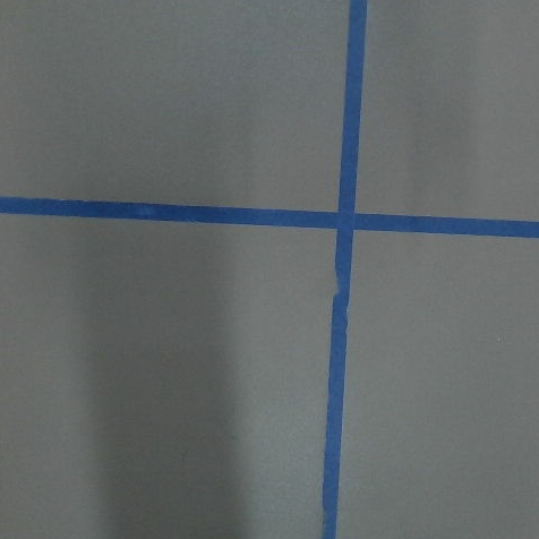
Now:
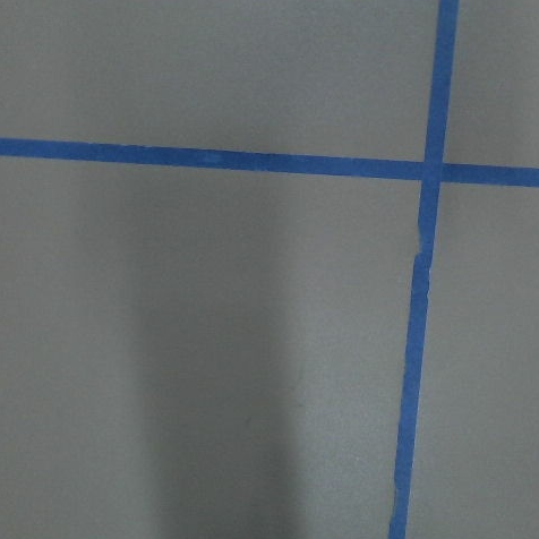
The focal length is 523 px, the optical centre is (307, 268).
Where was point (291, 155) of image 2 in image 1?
[219, 208]
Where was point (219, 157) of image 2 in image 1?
[152, 210]
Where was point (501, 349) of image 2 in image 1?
[413, 378]
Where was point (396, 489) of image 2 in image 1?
[325, 512]
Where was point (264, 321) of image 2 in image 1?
[197, 359]
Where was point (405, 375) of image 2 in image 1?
[329, 405]
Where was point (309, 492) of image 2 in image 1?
[244, 519]
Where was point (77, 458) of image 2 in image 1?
[18, 497]
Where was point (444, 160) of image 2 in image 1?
[356, 210]
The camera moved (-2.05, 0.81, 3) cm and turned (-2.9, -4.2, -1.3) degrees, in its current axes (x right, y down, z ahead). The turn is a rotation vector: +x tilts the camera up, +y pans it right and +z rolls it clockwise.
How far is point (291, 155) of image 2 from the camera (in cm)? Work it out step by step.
Match in image 1: (219, 208)
Lens distortion: small
Corrected for the turn = (219, 208) rotated by (2.9, 4.2, 1.3) degrees = (259, 180)
Disparity in x = 259 − 291 = -32 px
Pixels from centre = 259 − 307 = -48 px
Depth = (focal length × move right − pixels from centre × move ahead) ÷ disparity = (523 × (-2.05) − (-48) × 3) ÷ (-32) = (-1072.15 − (-144)) ÷ (-32) = -928.15 ÷ (-32) = 29.0 cm
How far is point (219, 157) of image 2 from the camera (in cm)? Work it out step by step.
Match in image 1: (152, 210)
Lens distortion: small
Corrected for the turn = (152, 210) rotated by (2.9, 4.2, 1.3) degrees = (194, 181)
Disparity in x = 194 − 219 = -25 px
Pixels from centre = 194 − 307 = -113 px
Depth = (focal length × move right − pixels from centre × move ahead) ÷ disparity = (523 × (-2.05) − (-113) × 3) ÷ (-25) = (-1072.15 − (-339)) ÷ (-25) = -733.15 ÷ (-25) = 29.3 cm
